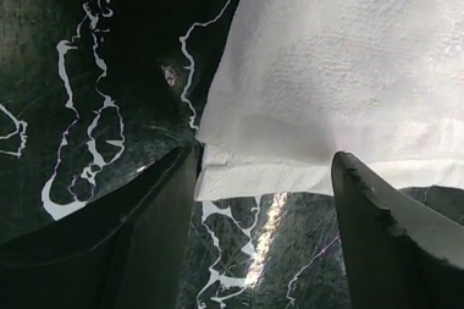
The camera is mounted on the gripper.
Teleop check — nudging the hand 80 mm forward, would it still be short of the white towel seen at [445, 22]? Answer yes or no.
No.
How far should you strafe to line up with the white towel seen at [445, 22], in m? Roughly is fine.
0.06 m to the right.
